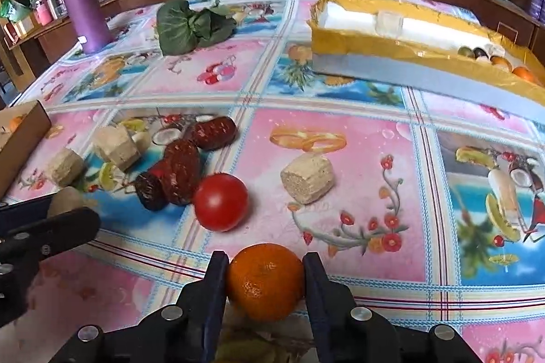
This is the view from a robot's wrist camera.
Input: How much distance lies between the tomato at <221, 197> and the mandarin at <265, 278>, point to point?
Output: 5.5 centimeters.
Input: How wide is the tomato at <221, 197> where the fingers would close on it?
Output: 3.0 centimeters.
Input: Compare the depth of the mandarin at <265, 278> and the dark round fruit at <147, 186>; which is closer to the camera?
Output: The mandarin.
